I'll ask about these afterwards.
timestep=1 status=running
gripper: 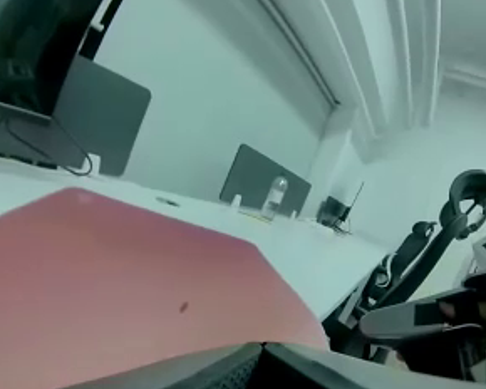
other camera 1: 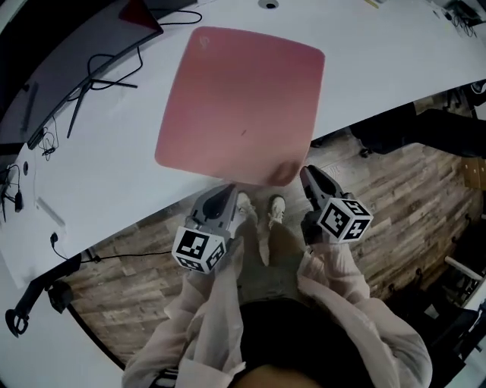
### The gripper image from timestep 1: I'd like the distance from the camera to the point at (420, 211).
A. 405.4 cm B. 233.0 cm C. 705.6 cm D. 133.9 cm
B

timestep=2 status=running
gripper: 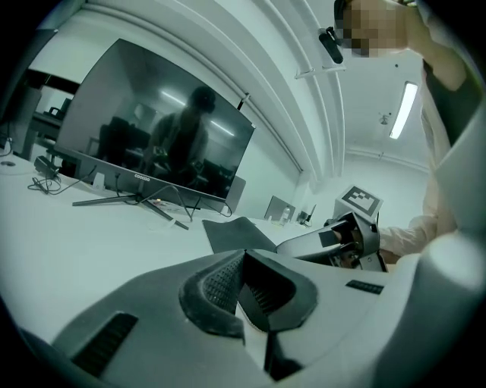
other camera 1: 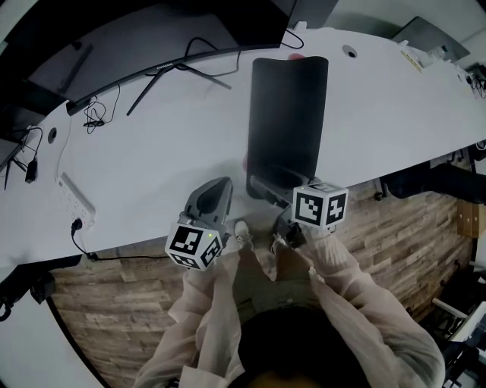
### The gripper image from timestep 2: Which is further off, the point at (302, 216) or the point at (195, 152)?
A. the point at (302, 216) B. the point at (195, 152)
A

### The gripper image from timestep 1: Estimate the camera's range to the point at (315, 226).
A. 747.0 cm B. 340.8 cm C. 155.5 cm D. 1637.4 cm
C

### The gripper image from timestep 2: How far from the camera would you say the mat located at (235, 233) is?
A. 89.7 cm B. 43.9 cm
B

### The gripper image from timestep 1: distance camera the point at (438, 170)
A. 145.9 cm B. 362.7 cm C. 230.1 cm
C

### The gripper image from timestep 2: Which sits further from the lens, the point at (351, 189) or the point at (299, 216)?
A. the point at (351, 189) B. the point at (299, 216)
B

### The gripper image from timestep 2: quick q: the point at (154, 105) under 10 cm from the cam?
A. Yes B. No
B

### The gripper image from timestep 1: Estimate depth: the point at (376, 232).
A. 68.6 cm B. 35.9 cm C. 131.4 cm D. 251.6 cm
D

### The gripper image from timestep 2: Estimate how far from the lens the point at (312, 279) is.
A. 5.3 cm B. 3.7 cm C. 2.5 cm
A

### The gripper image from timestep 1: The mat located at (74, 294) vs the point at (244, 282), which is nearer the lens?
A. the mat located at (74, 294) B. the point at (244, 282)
A

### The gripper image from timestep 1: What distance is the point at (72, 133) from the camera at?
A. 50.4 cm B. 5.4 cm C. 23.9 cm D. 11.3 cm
A

